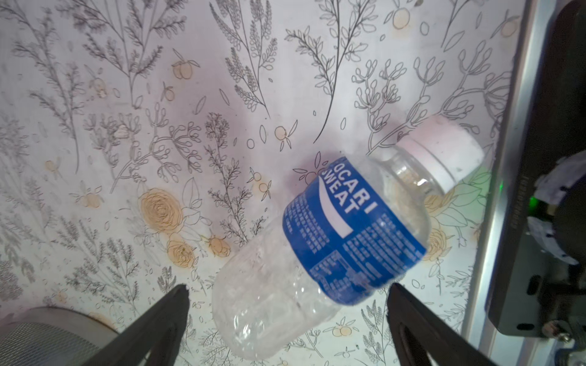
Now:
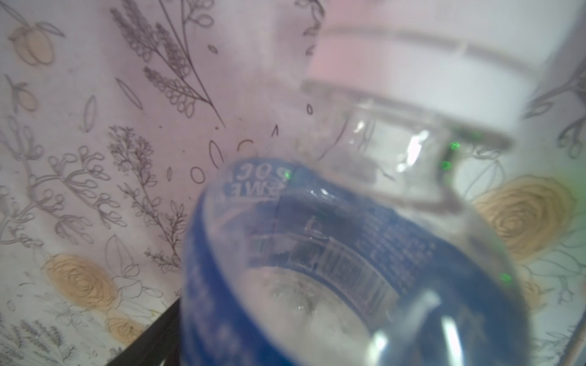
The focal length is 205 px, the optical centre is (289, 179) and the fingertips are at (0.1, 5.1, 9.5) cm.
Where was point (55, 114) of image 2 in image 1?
[182, 103]
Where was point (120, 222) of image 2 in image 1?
[198, 169]
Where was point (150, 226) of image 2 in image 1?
[216, 173]
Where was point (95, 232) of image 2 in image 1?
[181, 174]
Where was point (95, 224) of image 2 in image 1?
[183, 169]
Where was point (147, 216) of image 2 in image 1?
[216, 166]
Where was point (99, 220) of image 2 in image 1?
[186, 166]
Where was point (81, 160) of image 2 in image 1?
[187, 130]
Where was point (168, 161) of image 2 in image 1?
[236, 134]
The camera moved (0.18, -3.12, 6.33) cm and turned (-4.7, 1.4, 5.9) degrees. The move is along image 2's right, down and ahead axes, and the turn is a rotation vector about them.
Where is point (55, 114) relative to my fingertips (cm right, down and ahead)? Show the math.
Match in image 1: (182, 103)
Lens distortion: small
Corrected for the turn = (182, 103) rotated by (4.7, -1.4, -5.9) degrees = (163, 94)
Disparity in x = 163 - 55 = 108 px
Pixels from centre = 163 - 289 = -126 px
Depth = (focal length * move right - pixels from centre * move ahead) / disparity = (205 * 0.18 - (-126) * 6.33) / 108 = (36.9 - (-797.58)) / 108 = 834.48 / 108 = 7.7 cm
Right of the camera ~ -8.8 cm
Down from the camera ~ -2.3 cm
Offset = (right, down, depth) - fingertips = (-8.8, -2.3, 7.7) - (0.1, 5.1, 9.5) = (-8.9, -7.4, -1.8) cm
Would closing now pinch that exact spot? no
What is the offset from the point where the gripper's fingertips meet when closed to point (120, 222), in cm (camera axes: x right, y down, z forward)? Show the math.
Match in image 1: (198, 169)
Lens distortion: small
Corrected for the turn = (198, 169) rotated by (4.7, -1.4, -5.9) degrees = (190, 162)
Disparity in x = 190 - 120 = 70 px
Pixels from centre = 190 - 289 = -99 px
Depth = (focal length * move right - pixels from centre * move ahead) / disparity = (205 * 0.18 - (-99) * 6.33) / 70 = (36.9 - (-626.67)) / 70 = 663.57 / 70 = 9.5 cm
Right of the camera ~ -7.8 cm
Down from the camera ~ 1.8 cm
Offset = (right, down, depth) - fingertips = (-7.8, 1.8, 9.5) - (0.1, 5.1, 9.5) = (-7.9, -3.3, 0.0) cm
Would closing now pinch that exact spot? no
